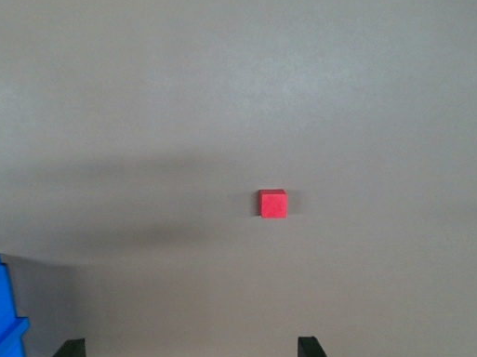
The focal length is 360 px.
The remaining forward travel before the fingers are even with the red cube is 34 centimetres.
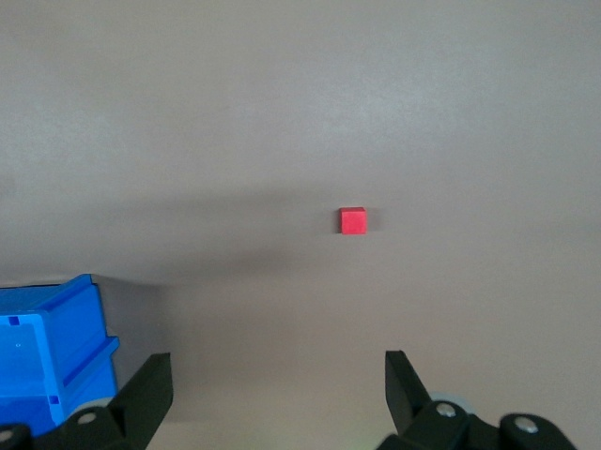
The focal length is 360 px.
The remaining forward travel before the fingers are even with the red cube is 37 centimetres.
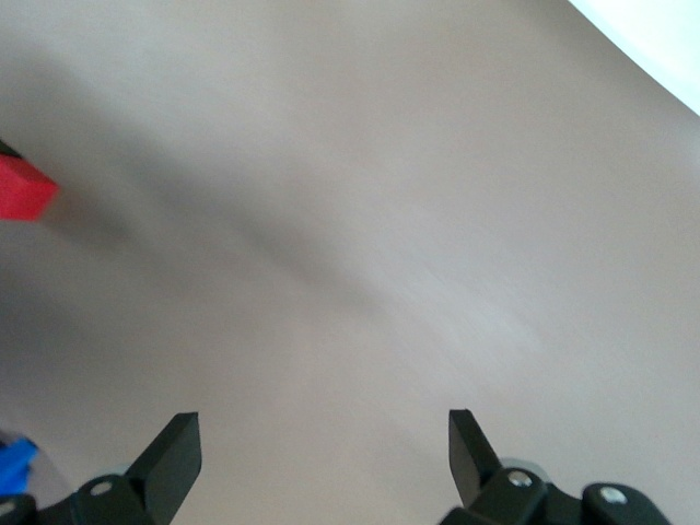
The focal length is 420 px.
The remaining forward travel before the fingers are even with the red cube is 16 centimetres.
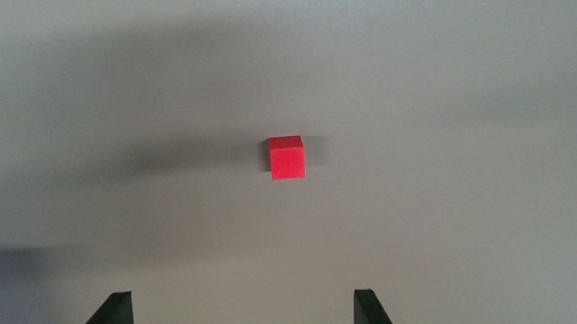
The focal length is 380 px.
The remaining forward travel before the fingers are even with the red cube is 22 centimetres.
